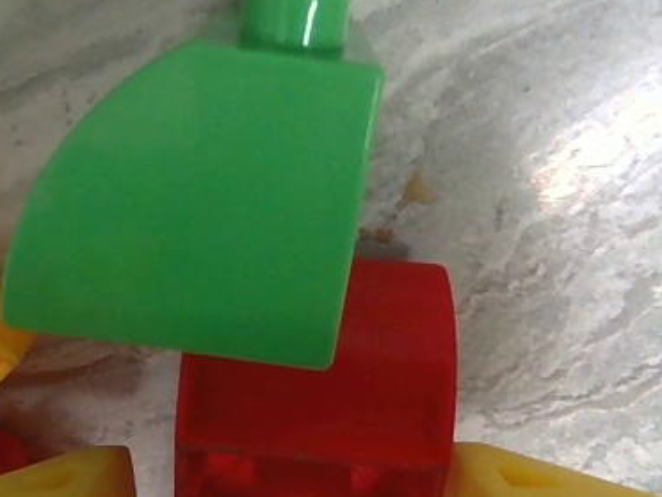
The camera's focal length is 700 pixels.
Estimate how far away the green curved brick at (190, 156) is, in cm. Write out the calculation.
Real span ≈ 2.5 cm
Opposite edges: (69, 135), (365, 186)
Apparent span = √((365 - 69)² + (186 - 135)²) = 300 px
Depth = focal length × real span / apparent span = 700 × 2.5 / 300 = 5.8 cm
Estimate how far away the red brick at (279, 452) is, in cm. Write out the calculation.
Real span ≈ 3.1 cm
Opposite edges: (174, 451), (450, 456)
Apparent span = √((450 - 174)² + (456 - 451)²) = 276 px
Depth = focal length × real span / apparent span = 700 × 3.1 / 276 = 7.9 cm
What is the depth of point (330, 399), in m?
0.080
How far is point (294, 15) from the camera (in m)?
0.056
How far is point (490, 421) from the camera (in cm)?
10.4
